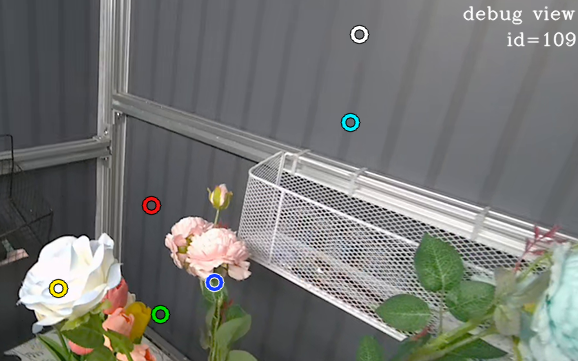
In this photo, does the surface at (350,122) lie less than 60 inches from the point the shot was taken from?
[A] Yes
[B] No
A
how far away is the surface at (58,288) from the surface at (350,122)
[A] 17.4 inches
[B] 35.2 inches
A
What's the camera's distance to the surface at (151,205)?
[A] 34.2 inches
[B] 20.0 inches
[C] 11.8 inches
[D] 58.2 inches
A
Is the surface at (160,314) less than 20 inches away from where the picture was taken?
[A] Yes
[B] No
B
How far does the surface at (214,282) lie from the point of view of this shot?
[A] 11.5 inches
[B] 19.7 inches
B
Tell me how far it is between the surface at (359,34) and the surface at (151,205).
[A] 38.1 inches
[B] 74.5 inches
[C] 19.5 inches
C
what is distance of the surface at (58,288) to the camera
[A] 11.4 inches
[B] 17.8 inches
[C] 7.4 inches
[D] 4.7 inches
A
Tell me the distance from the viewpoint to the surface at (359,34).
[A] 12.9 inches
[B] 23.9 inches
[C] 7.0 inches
B
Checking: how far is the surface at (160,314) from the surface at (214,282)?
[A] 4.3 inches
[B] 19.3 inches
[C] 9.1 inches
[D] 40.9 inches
B
